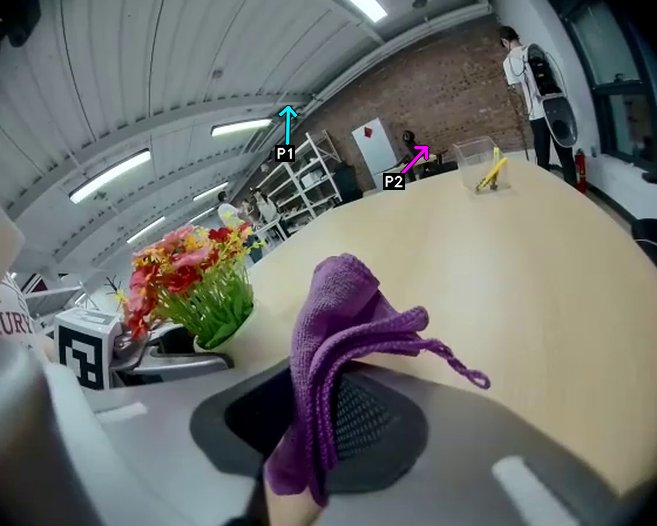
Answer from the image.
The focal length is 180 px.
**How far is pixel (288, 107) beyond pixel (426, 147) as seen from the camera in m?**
Depth difference is 0.54 m.

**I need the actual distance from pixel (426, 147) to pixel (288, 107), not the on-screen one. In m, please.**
About 3.18 m, straight-line.

